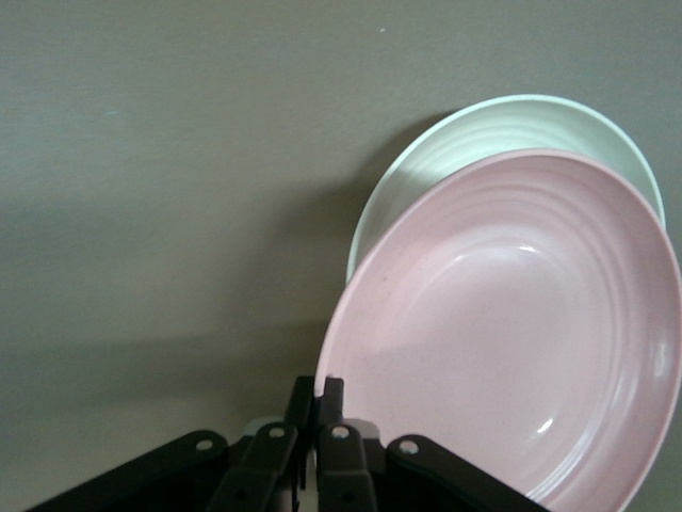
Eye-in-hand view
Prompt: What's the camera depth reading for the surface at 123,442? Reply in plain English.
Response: Somewhere near 9.1 inches.

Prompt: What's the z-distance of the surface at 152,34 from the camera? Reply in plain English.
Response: It's roughly 7.5 inches from the lens.

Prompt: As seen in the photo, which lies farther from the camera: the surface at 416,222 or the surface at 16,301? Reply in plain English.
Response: The surface at 16,301 is farther.

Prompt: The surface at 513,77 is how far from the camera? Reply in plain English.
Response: Roughly 9.0 inches.

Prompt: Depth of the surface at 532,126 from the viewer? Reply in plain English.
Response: The camera is 8.0 inches from the surface at 532,126.

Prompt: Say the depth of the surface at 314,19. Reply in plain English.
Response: Roughly 8.0 inches from the viewpoint.

